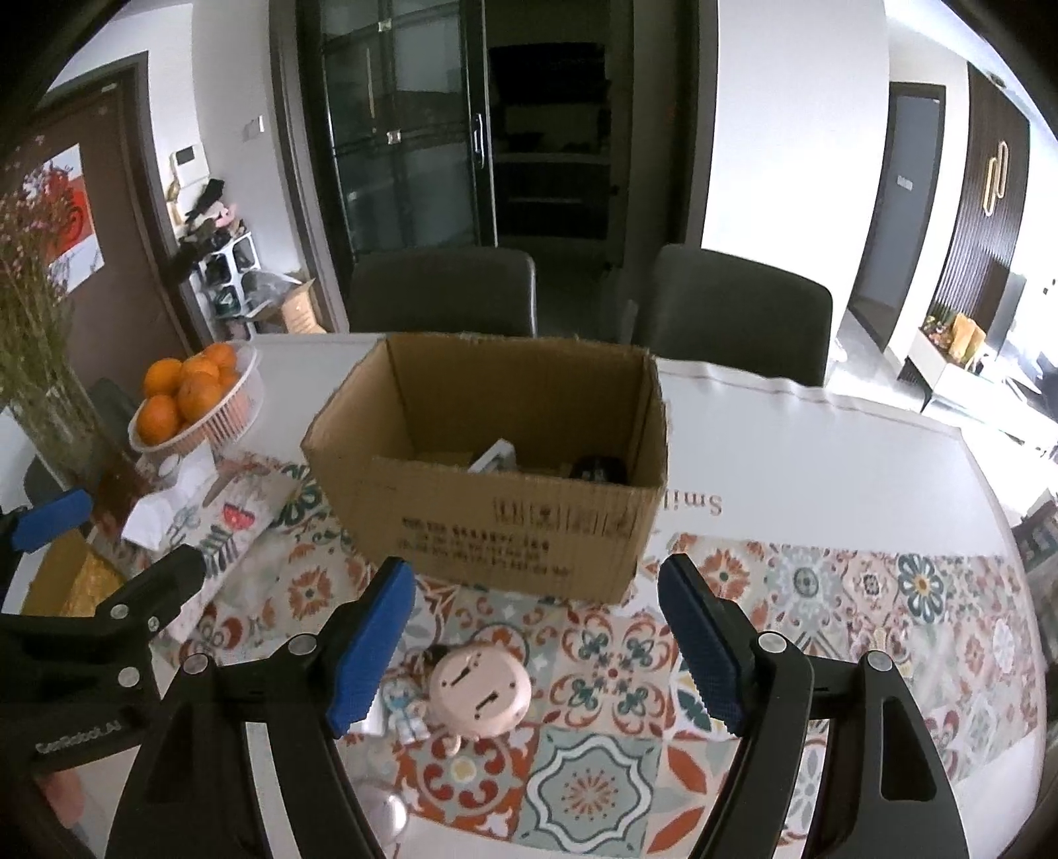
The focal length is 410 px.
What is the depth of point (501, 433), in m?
0.399
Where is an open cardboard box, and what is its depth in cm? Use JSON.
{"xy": [502, 527], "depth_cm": 25.4}
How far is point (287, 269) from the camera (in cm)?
147.9
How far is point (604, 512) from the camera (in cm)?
22.3
